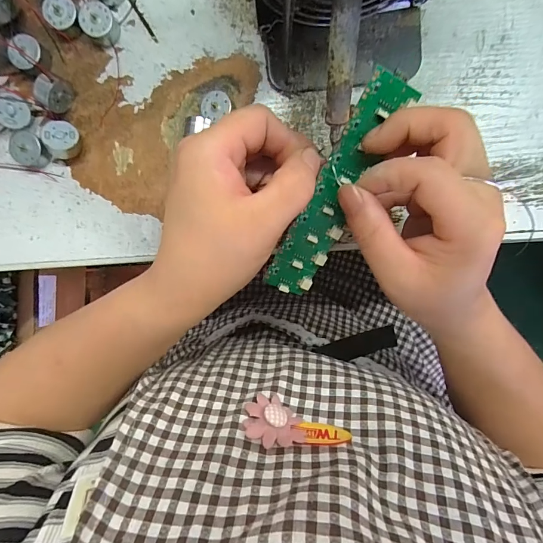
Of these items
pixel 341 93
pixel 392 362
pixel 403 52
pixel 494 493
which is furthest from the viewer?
pixel 392 362

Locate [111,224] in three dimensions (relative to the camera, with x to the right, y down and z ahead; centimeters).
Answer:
(-12.3, -3.6, 26.2)

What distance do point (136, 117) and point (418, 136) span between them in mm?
200

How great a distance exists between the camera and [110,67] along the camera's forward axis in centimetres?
25.3

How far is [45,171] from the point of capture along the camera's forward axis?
10.22 inches

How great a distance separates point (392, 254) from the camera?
0.180m

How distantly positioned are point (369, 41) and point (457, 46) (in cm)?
6.4

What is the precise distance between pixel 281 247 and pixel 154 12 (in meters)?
0.199

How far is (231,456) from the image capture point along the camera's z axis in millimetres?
186

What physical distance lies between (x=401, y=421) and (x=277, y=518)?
98 millimetres

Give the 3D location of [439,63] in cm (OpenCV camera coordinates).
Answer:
(12.2, -15.0, 24.7)

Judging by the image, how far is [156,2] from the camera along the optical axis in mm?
248

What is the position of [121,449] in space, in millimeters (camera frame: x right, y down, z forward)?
(-80, 95, 182)

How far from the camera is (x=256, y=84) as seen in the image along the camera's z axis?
0.252 meters

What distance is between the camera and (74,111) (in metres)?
0.258

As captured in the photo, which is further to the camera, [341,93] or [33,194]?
[33,194]

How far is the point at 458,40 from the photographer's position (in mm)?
245

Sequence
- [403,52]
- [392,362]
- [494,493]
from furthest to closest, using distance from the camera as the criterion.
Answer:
[392,362] → [403,52] → [494,493]

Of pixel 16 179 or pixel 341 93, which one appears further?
pixel 16 179

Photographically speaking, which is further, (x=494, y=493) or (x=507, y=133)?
(x=507, y=133)

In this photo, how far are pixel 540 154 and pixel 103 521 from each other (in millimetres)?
351

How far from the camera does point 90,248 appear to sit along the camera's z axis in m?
0.266

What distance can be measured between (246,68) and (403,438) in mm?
270
